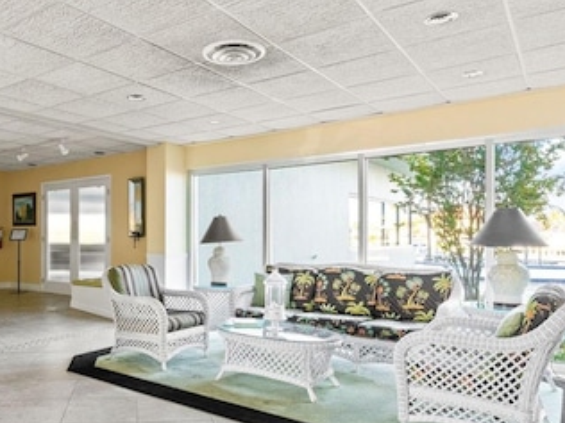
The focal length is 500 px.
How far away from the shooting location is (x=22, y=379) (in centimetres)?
389

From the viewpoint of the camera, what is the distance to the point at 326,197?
22.7ft

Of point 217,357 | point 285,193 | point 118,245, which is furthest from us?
point 118,245

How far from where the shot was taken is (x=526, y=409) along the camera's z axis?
3010mm

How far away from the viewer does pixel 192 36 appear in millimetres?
3553

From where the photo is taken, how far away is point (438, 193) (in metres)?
6.14

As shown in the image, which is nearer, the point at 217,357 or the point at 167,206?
the point at 217,357

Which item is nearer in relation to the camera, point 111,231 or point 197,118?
point 197,118

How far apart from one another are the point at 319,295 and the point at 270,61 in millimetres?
2456

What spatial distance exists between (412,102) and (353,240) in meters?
1.75

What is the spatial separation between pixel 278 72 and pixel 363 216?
2.56 metres

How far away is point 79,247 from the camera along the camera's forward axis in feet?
30.2

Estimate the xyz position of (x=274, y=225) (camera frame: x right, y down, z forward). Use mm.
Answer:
(-162, 213, 7269)

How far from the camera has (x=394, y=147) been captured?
622cm

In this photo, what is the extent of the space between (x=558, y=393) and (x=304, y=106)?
3.46 metres

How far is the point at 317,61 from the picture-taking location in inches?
167

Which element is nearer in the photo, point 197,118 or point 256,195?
point 197,118

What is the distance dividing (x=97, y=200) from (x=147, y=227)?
6.45 ft

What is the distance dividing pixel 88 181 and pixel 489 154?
6.59 metres

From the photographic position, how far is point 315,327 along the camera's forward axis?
442 centimetres

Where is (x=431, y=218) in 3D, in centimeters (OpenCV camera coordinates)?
(161, 10, 616)

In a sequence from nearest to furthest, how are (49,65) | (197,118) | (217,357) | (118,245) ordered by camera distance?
(49,65) < (217,357) < (197,118) < (118,245)

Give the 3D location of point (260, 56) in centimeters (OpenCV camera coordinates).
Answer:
(-20, -119, 402)
